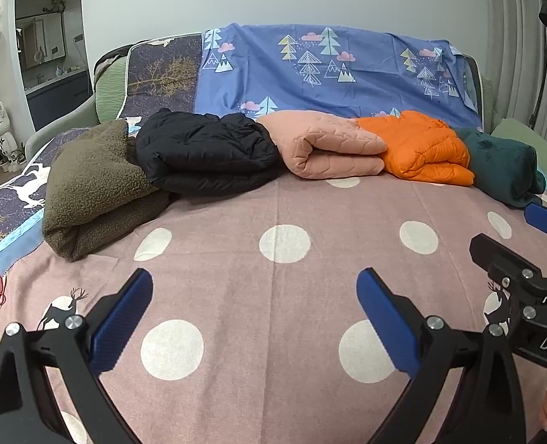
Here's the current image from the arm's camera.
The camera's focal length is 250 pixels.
Camera distance of the spot at pixel (62,115)?
=> 196 cm.
Roughly how far is the spot at pixel (320,32) from the spot at pixel (86,186) in the actual scene?
=> 115 cm.
In terms of depth, which comes first from the camera: the spot at pixel (96,184) or the spot at pixel (320,32)?
=> The spot at pixel (96,184).
What's the range from the camera to the spot at pixel (86,186)?
=> 32 cm.
